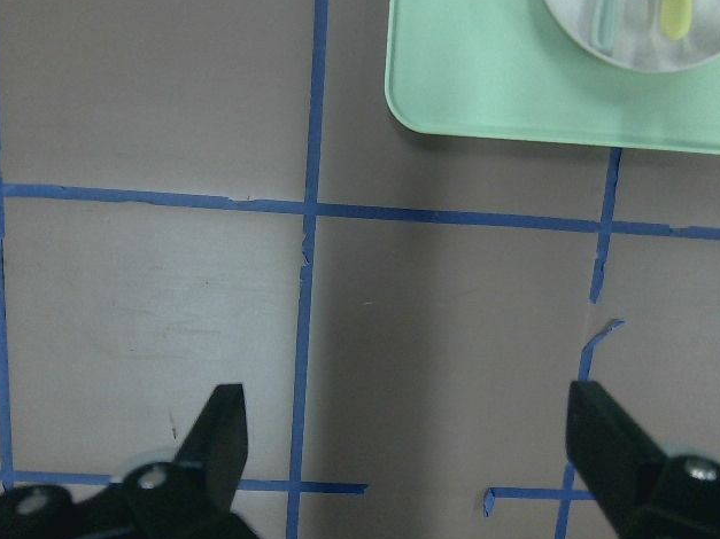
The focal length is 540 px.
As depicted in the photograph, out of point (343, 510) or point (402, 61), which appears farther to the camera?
point (343, 510)

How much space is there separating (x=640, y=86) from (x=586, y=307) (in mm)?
179

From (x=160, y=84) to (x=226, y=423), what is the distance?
34.5 cm

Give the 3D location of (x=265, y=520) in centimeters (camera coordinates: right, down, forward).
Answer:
(-8.1, 21.6, 46.4)

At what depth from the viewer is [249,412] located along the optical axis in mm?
446

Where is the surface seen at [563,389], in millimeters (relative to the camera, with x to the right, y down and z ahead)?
(172, 102, 454)

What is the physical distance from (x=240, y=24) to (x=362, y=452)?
35.3cm

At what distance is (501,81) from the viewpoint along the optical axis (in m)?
0.41

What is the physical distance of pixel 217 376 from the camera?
1.441 ft

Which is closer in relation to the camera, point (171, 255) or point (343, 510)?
point (171, 255)

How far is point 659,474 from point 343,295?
336 mm

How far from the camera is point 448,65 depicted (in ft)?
1.32

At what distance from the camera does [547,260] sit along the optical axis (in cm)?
43.4

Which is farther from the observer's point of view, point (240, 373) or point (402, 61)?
point (240, 373)

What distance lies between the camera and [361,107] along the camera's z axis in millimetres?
408

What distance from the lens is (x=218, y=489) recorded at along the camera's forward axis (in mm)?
118

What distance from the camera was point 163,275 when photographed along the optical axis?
1.386 feet

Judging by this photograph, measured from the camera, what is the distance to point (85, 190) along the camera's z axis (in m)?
0.41

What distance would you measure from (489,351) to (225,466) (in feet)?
1.15

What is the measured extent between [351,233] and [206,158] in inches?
4.91

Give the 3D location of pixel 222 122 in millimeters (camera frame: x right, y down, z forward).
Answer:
(-104, -111, 406)
